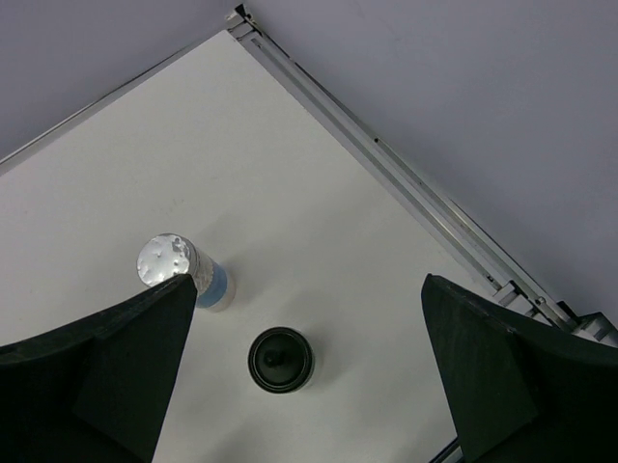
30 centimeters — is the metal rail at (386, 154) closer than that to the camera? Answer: No
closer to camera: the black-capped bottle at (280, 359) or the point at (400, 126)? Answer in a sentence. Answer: In the depth comparison of the black-capped bottle at (280, 359) and the point at (400, 126), the closer one is the black-capped bottle at (280, 359).
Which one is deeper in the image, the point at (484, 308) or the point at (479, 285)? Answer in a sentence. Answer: Of the point at (479, 285) and the point at (484, 308), the one with the larger depth is the point at (479, 285).
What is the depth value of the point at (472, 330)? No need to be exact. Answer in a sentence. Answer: The camera is separated from the point at (472, 330) by 10 centimeters.
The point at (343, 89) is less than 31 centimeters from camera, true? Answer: No
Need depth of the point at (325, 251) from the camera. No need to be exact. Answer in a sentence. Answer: The camera is separated from the point at (325, 251) by 50 centimeters.
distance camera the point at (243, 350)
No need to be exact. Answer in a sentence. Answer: The distance between the lens and the point at (243, 350) is 47 centimeters.
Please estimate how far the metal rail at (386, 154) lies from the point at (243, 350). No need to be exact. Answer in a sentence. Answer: As the crow flies, the metal rail at (386, 154) to the point at (243, 350) is 34 centimeters.
